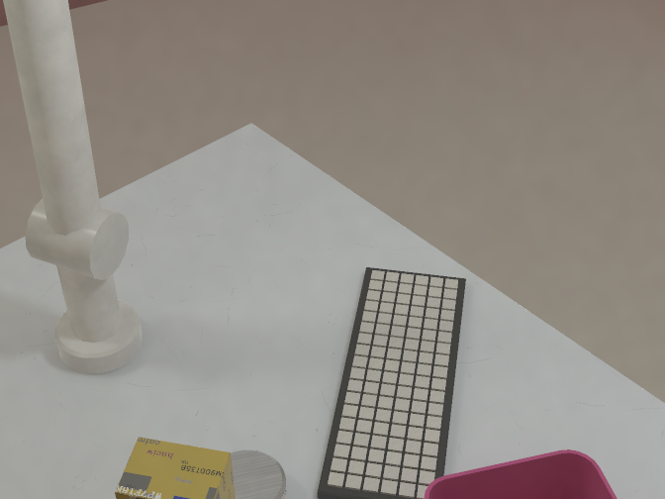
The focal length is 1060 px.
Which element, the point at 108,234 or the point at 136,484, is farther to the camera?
the point at 108,234

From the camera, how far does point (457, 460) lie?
1.167m

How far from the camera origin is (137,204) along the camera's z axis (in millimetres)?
1500

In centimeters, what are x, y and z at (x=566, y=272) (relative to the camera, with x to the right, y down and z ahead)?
(60.6, 6.0, 275.4)

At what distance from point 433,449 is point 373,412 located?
0.272ft

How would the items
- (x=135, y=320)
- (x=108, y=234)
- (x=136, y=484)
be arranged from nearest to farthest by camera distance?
(x=136, y=484) < (x=108, y=234) < (x=135, y=320)

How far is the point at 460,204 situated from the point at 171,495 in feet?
6.955

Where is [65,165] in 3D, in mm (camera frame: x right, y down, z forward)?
(-275, -86, 1083)

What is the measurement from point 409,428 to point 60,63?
54.0 centimetres

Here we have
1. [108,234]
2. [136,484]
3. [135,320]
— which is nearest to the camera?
[136,484]

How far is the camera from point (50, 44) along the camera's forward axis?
0.997 m

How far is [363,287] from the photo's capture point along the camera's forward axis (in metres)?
1.352

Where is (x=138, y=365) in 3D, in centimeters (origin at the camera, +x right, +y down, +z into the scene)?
(-23.5, 14.1, 127.1)

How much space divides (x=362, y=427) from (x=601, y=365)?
30.7 centimetres

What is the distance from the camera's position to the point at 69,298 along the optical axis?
1211mm

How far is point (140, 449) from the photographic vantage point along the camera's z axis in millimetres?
969

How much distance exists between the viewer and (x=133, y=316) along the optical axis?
128.4 cm

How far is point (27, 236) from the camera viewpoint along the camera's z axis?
115.7 cm

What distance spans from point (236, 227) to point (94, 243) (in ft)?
1.154

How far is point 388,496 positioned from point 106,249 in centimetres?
40.6

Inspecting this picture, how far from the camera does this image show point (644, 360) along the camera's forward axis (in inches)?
99.42
